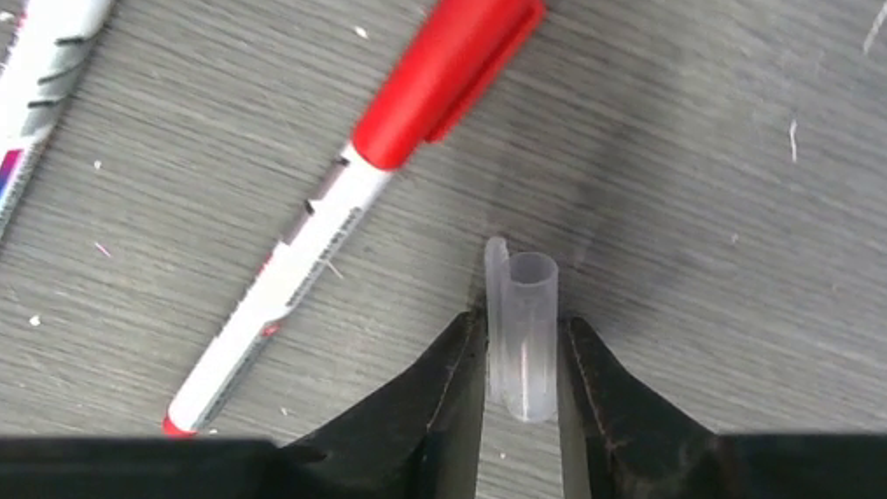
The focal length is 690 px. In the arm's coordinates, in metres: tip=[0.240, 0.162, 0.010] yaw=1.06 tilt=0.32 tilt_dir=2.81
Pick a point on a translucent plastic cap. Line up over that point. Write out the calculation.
Translucent plastic cap: at (522, 282)
Spot straight below the gripper: (519, 328)
Gap right in the picture ≈ 0.001 m
Gap up in the picture ≈ 0.015 m
Picture right, in the arm's axes = (cos(yaw), sin(yaw)) = (cos(1.06), sin(1.06)) = (0.489, 0.872)
Picture up, in the arm's axes = (-sin(yaw), cos(yaw)) = (-0.872, 0.489)
Move = gap right × picture right + gap up × picture up = 0.001 × (0.489, 0.872) + 0.015 × (-0.872, 0.489) = (-0.013, 0.008) m
Target = tip + move = (0.240, 0.162) + (-0.013, 0.008) = (0.227, 0.170) m
Length of the move = √((-0.013)² + 0.008²) = 0.015 m
Lined up before the move (within 0.02 m)? 0.015 < 0.02, so yes
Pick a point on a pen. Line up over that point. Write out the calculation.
Pen: at (490, 9)
Spot straight below the gripper: (519, 328)
Gap right in the picture ≈ -0.003 m
Gap up in the picture ≈ 0.071 m
Picture right, in the arm's axes = (cos(yaw), sin(yaw)) = (cos(1.06), sin(1.06)) = (0.489, 0.872)
Picture up, in the arm's axes = (-sin(yaw), cos(yaw)) = (-0.872, 0.489)
Move = gap right × picture right + gap up × picture up = -0.003 × (0.489, 0.872) + 0.071 × (-0.872, 0.489) = (-0.063, 0.032) m
Target = tip + move = (0.240, 0.162) + (-0.063, 0.032) = (0.177, 0.194) m
Length of the move = √((-0.063)² + 0.032²) = 0.071 m
Lined up before the move (within 0.02 m)? 0.071 ≥ 0.02, so no
